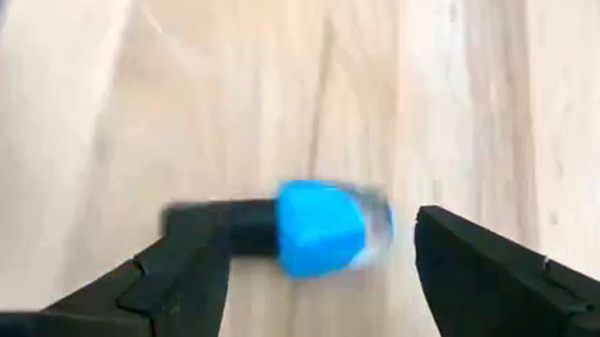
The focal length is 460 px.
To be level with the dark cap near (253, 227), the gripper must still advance 0.6 centimeters.
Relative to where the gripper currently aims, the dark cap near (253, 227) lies 1.6 centimeters to the left and 0.6 centimeters down.
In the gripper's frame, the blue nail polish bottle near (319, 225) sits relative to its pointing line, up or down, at 0.4 centimeters down.
